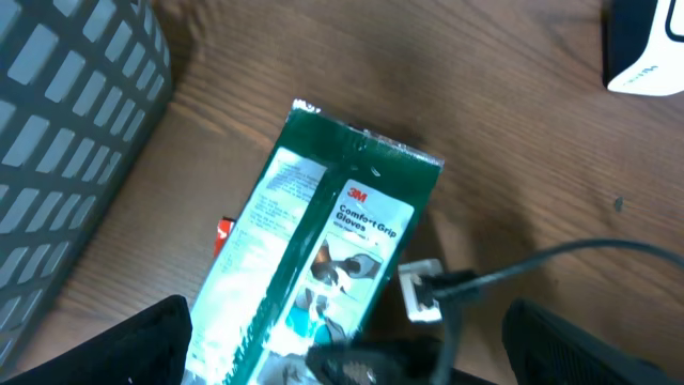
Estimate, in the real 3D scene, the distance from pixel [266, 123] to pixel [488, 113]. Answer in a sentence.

From pixel [266, 123] to pixel [488, 113] it is 23 centimeters.

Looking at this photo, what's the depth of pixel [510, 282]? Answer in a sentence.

The photo places pixel [510, 282] at a depth of 34 centimeters.

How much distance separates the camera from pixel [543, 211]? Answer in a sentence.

The range from the camera to pixel [543, 211] is 35 centimeters.

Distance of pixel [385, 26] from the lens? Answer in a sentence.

Pixel [385, 26] sits 36 centimeters from the camera.

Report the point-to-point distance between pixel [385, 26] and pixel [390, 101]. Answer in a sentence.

distance from pixel [385, 26] to pixel [390, 101] is roughly 8 centimeters

